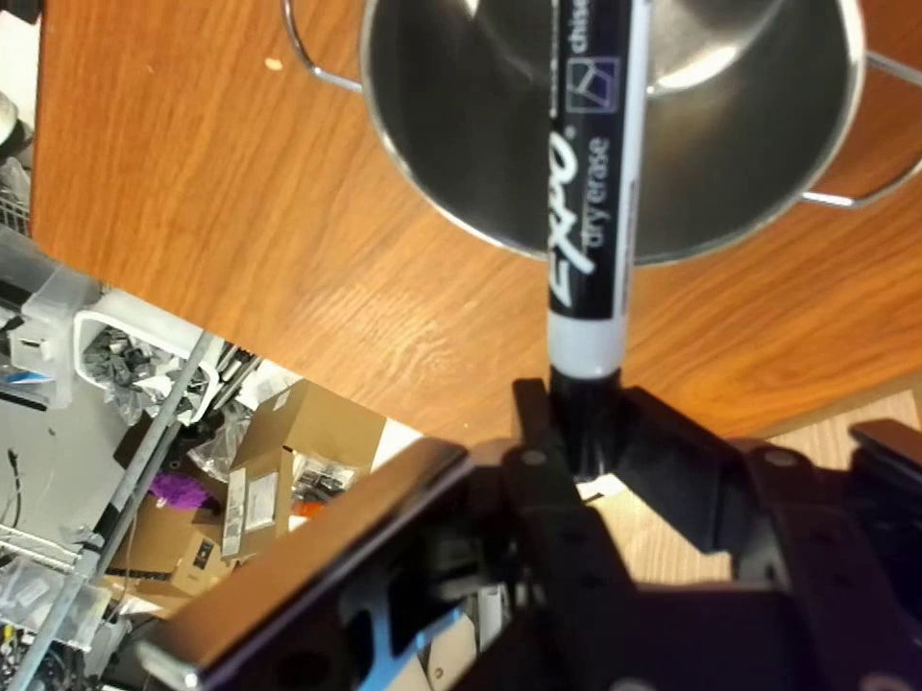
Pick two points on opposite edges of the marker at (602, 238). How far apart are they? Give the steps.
Actual size ≈ 1.7 cm
Opposite edges: (547, 237), (635, 240)
Size in pixels = √((635 - 547)² + (240 - 237)²) = 88 px
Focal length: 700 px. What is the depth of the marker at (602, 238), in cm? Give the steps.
Depth = focal length · actual size / size in pixels = 700 · 1.7 / 88 = 13.5 cm
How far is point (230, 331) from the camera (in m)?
0.39
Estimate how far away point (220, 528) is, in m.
2.38
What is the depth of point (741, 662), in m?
0.08
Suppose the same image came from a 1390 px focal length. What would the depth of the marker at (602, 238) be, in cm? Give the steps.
Depth = focal length · actual size / size in pixels = 1390 · 1.7 / 88 = 26.9 cm
